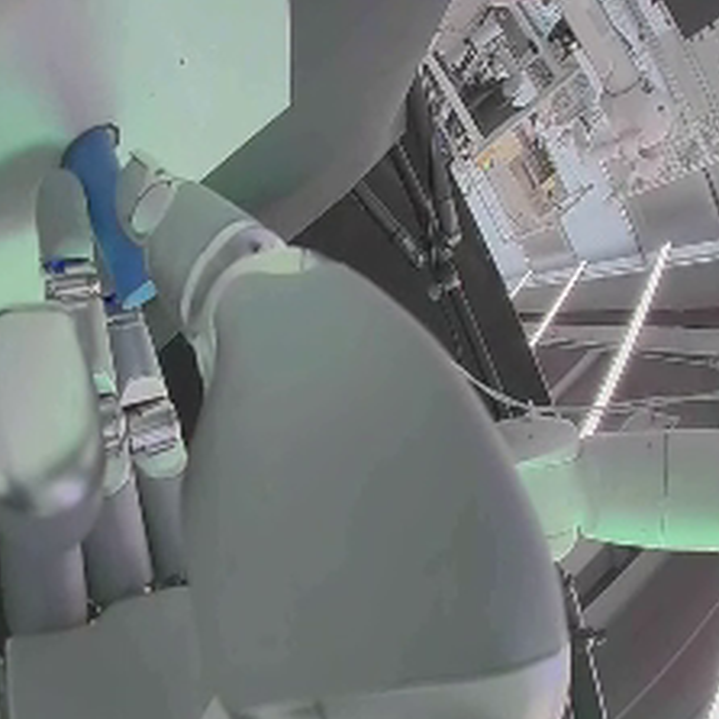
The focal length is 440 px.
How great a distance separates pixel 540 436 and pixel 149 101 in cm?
42.4

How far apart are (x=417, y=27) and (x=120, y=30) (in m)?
0.23

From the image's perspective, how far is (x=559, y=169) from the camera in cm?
371.0

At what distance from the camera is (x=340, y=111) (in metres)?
0.29

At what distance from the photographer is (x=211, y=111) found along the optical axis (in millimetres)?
160

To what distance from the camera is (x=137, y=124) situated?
0.414ft

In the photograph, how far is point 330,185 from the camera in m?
0.50

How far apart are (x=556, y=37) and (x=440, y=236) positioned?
3193mm

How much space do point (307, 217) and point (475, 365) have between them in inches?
12.60

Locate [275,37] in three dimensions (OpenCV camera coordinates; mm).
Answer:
(-28, -103, 152)

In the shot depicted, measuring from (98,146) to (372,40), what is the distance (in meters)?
0.18

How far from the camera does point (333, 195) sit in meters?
0.58

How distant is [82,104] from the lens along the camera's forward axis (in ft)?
0.32

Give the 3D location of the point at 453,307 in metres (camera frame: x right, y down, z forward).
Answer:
(0.151, -0.064, 0.702)

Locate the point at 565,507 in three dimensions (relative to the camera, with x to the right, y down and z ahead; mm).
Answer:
(212, 118, 421)

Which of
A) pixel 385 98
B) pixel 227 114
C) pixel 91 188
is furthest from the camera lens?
pixel 385 98

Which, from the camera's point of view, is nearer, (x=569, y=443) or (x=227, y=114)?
(x=227, y=114)

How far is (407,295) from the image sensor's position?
692 mm

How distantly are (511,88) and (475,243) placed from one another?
264.5 cm

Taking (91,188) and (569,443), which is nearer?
(91,188)

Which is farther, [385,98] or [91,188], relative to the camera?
[385,98]

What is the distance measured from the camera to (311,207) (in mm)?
528

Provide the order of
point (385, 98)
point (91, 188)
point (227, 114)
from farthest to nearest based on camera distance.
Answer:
point (385, 98)
point (227, 114)
point (91, 188)
